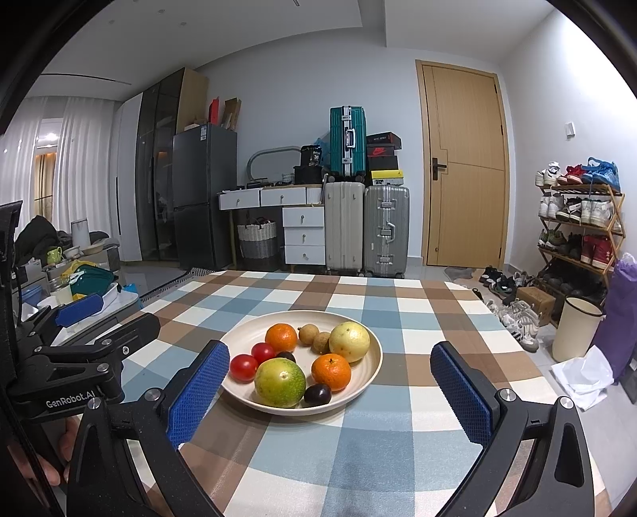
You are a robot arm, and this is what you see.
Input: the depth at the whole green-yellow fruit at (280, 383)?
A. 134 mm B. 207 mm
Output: B
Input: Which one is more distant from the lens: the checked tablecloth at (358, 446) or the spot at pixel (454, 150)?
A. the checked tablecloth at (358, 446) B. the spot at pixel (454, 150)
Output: B
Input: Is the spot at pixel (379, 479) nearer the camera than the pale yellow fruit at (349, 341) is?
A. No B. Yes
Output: B
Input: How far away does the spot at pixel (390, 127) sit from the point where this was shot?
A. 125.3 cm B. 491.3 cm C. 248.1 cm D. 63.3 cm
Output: C
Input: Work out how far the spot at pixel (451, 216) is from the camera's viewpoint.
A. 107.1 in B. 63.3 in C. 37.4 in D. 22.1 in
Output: A
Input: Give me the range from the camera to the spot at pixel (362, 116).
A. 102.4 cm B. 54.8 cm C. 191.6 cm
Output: C
